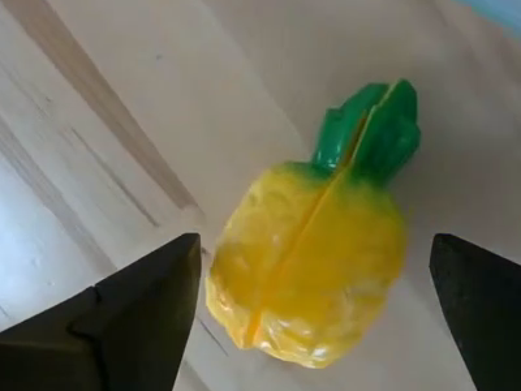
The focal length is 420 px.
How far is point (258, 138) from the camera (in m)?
0.14
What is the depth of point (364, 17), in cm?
12.2
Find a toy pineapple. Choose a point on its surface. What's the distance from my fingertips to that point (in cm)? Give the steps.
Where the fingertips would meet: at (326, 256), depth ≈ 11.0 cm
Toy pineapple: at (311, 245), depth ≈ 9.6 cm
Ahead = object depth - fingertip depth = 9.6 - 11.0 = -1.4 cm
Right of the fingertips ≈ -0.4 cm
Down from the fingertips ≈ -0.5 cm
Straight-line distance = √(ahead² + right² + down²) = √((-1.4)² + (-0.4)² + (-0.5)²) = 1.5 cm
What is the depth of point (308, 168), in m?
0.11
